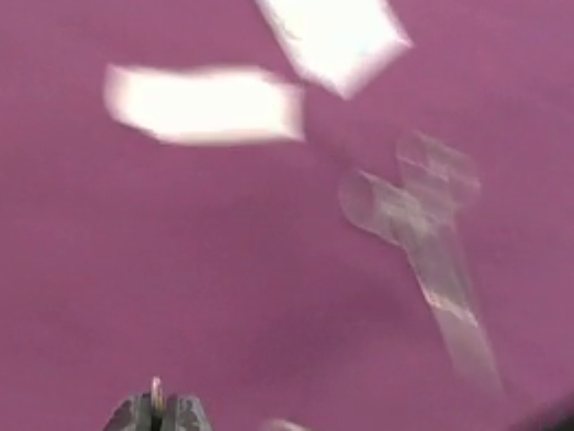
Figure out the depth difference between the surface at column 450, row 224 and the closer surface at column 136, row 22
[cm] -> 8.7 cm
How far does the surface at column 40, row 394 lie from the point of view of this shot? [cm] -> 30.3 cm
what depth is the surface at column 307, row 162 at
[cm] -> 37.6 cm
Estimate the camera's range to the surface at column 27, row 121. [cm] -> 30.7 cm
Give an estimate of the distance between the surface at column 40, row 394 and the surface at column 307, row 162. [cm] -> 15.1 cm
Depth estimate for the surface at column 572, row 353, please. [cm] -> 46.7 cm
